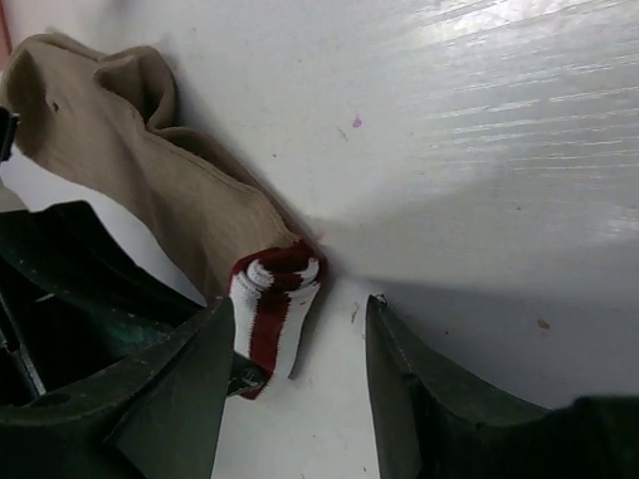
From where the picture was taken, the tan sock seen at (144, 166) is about 21 cm away.
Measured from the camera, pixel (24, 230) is 19 cm away.
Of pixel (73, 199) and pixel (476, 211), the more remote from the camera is pixel (73, 199).
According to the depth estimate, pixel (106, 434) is 6 cm from the camera.
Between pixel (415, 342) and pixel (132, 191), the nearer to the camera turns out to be pixel (415, 342).
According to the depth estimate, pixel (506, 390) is 12 cm from the camera.
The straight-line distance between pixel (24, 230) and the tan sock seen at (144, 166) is 5 cm.
